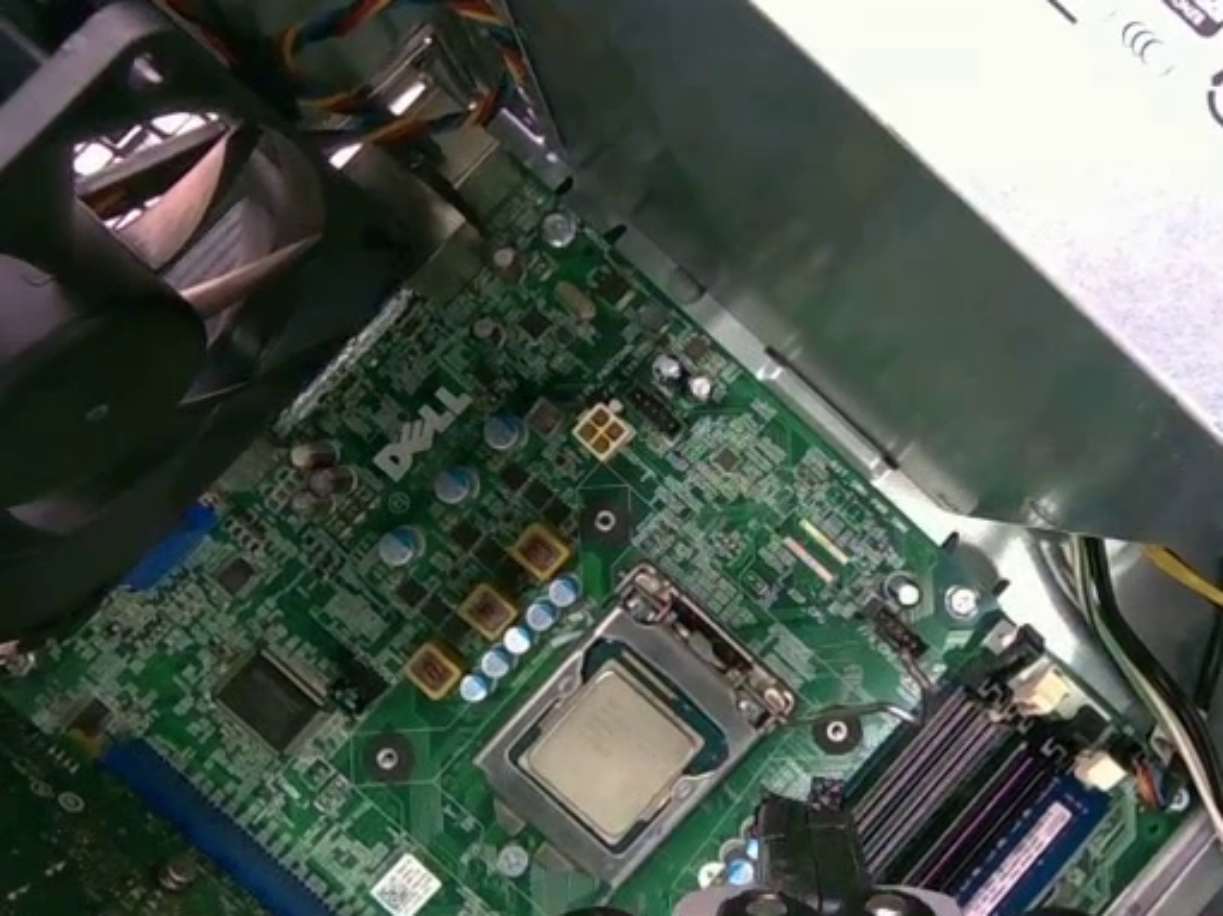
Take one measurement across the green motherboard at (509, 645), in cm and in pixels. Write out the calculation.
Real size ≈ 15.9 cm
Edges: (295, 879), (754, 379)
Apparent size = √((754 − 295)² + (879 − 379)²) = 679 px
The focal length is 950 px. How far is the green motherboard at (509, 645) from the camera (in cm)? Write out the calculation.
Distance from the camera = focal length × real size ÷ apparent size = 950 × 15.9 ÷ 679 = 22.2 cm
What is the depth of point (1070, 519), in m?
0.156
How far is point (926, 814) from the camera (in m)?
0.226
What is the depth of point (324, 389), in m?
0.224
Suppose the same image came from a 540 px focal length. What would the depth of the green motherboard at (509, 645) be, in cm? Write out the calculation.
Distance from the camera = focal length × real size ÷ apparent size = 540 × 15.9 ÷ 679 = 12.6 cm
